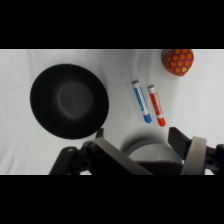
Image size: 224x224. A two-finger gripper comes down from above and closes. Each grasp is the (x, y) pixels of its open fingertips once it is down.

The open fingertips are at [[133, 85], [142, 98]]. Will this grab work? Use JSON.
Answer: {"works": false, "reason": "too_narrow"}

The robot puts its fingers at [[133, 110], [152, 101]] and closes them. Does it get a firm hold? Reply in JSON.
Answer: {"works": false, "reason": "blocked"}

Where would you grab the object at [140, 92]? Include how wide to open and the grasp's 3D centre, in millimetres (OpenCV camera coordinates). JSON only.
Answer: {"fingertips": [[136, 109], [149, 103]], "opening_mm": 37, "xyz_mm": [86, -20, 340]}

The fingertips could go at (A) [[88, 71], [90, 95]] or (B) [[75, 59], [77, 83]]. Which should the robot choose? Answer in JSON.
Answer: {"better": "B", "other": "too_narrow"}

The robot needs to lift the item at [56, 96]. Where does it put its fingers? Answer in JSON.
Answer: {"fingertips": [[52, 61], [63, 88]]}

